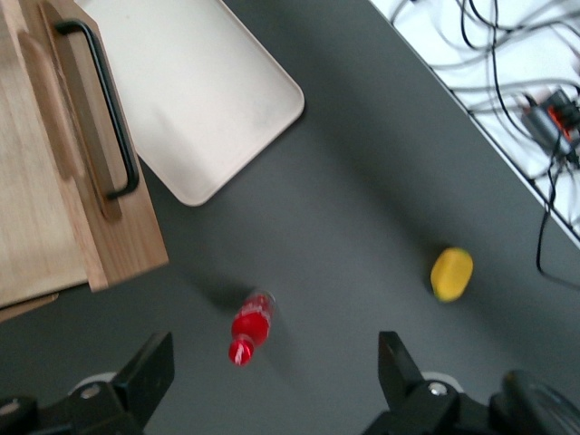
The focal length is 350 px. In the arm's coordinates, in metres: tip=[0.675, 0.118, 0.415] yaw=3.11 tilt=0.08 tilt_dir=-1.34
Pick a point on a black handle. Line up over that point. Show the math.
Black handle: at (69, 26)
Where the gripper would land: (295, 236)
Gap right in the image ≈ -0.188 m
Gap up in the image ≈ 0.216 m
Image right, in the arm's axes = (cos(yaw), sin(yaw)) = (cos(3.11), sin(3.11)) = (-1.000, 0.032)
Image up, in the arm's axes = (-sin(yaw), cos(yaw)) = (-0.032, -1.000)
Move = gap right × image right + gap up × image up = -0.188 × (-1.000, 0.032) + 0.216 × (-0.032, -1.000) = (0.181, -0.222) m
Target = tip + move = (0.675, 0.118) + (0.181, -0.222) = (0.856, -0.104) m
Distance to move = √(0.181² + (-0.222)²) = 0.286 m
Lined up before the move (within 0.02 m)? 0.286 ≥ 0.02, so no
